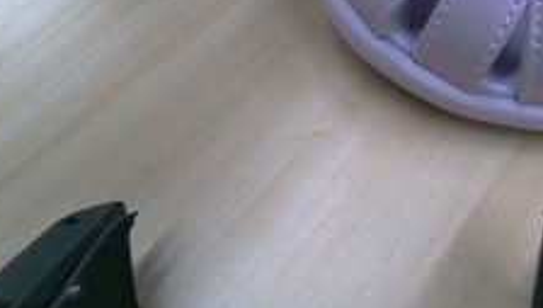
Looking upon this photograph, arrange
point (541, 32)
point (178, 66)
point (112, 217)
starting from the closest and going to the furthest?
point (112, 217)
point (541, 32)
point (178, 66)

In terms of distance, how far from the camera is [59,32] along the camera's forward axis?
0.14 m

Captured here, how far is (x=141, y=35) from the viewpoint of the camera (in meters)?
0.14

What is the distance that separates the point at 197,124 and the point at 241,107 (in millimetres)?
11

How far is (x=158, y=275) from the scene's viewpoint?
0.348 ft

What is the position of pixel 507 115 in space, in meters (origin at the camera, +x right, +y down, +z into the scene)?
(0.053, -0.009, 0.117)

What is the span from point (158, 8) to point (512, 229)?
0.350 ft

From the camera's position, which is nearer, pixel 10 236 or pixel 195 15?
pixel 10 236

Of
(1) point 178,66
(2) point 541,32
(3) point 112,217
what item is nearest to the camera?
(3) point 112,217

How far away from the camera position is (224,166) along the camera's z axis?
4.73 inches

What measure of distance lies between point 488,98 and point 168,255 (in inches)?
3.06

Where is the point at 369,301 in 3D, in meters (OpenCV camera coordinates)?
(0.019, 0.029, 0.102)

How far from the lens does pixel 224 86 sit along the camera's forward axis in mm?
133

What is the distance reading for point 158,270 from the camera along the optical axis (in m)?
0.11

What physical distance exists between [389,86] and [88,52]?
0.255 ft

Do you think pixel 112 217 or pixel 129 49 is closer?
pixel 112 217

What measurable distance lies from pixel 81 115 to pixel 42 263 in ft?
0.21

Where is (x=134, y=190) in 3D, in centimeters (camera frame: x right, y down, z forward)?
(-3.0, 0.8, 11.7)

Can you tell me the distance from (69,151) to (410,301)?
83 mm

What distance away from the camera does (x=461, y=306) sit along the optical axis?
0.330ft

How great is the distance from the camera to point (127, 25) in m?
0.14

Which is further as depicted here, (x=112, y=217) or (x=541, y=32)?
(x=541, y=32)

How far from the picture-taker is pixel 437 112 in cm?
12.7
